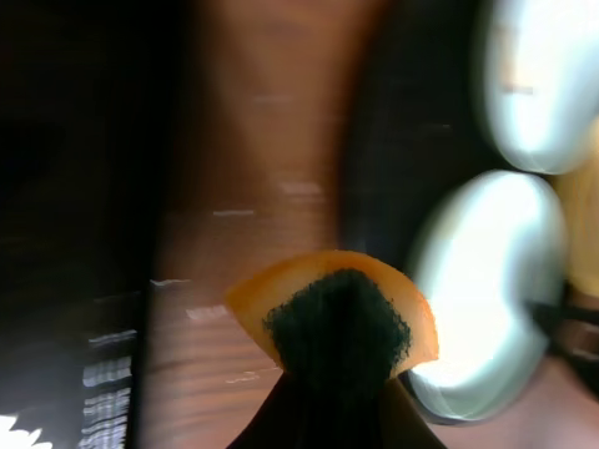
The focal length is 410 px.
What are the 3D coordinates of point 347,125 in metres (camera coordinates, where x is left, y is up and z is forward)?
(-0.026, 0.052, 0.212)

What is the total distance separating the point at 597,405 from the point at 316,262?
671 mm

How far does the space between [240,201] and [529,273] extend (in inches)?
11.31

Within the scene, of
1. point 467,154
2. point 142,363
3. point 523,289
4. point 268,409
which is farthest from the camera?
point 523,289

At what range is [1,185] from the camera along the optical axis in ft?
0.449

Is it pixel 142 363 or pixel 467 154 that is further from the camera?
pixel 467 154

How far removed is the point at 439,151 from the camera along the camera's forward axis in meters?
0.254

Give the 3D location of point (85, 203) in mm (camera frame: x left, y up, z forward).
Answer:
(76, 7, 151)

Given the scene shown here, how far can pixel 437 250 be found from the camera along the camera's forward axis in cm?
26.6

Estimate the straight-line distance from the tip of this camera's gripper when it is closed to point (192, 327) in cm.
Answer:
10.3

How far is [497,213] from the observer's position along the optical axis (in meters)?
0.303

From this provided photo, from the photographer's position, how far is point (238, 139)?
0.180 meters

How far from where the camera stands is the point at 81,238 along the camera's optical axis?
152 millimetres

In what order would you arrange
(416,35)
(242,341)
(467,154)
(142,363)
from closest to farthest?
(142,363)
(242,341)
(416,35)
(467,154)

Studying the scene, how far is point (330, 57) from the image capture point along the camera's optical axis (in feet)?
0.656

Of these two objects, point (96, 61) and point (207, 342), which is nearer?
point (96, 61)

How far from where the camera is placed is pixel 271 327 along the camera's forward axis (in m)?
0.079

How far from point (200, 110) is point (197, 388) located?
123mm

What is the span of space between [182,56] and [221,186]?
5.3cm

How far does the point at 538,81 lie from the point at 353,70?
7.31 inches

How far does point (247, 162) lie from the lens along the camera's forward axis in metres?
0.184

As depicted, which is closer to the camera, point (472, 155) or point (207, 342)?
point (207, 342)

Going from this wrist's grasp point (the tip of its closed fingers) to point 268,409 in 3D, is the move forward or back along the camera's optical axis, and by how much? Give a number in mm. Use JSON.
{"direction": "back", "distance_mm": 30}

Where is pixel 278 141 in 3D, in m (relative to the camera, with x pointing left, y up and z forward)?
(0.009, 0.039, 0.192)

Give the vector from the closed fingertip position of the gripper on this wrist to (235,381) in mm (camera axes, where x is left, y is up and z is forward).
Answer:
(38, -42, 104)

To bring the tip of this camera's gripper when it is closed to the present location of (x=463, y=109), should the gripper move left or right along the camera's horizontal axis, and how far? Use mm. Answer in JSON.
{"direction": "right", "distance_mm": 101}

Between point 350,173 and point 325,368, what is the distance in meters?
0.158
